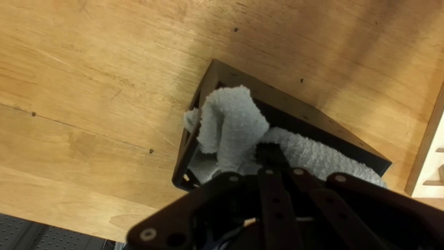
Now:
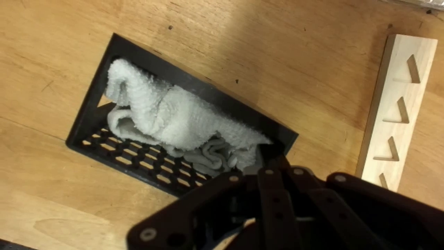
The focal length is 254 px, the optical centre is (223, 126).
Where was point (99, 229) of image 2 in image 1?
hidden
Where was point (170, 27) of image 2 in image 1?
[235, 29]
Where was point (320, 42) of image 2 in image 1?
[391, 35]
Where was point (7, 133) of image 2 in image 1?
[81, 141]
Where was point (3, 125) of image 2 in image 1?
[77, 134]
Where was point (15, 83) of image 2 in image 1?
[86, 93]
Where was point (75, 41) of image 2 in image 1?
[141, 49]
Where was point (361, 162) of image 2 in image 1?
[422, 154]
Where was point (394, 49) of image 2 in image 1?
out of view
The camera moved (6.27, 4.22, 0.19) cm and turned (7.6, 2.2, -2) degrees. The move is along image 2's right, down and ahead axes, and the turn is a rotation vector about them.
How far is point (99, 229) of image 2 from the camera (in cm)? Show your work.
Match in image 1: hidden, so can't triangulate
Estimated depth ~ 32.1 cm
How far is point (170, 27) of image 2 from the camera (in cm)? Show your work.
Match in image 1: (235, 29)
Lens distortion: small
Without the rotation = (235, 29) rotated by (-7.6, -2.2, 2) degrees = (228, 66)
Disparity in x = 228 - 170 = 58 px
Pixels from centre = 228 - 223 = 5 px
Depth = (focal length * move right - pixels from centre * move ahead) / disparity = (254 * 6.27 - 5 * 0.19) / 58 = (1592.58 - 0.95) / 58 = 1591.63 / 58 = 27.4 cm
